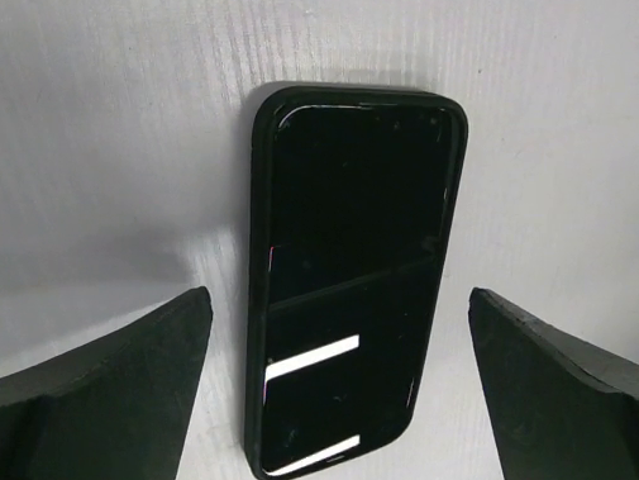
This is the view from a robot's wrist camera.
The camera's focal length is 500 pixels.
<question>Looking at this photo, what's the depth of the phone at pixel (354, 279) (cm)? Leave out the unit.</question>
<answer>17.5</answer>
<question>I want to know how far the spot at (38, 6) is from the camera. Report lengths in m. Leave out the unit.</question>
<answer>0.116</answer>
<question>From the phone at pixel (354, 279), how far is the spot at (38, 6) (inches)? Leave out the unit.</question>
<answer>4.6</answer>
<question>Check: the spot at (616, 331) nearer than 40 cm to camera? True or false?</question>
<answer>True.</answer>
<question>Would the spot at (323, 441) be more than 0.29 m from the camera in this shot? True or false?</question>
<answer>False.</answer>
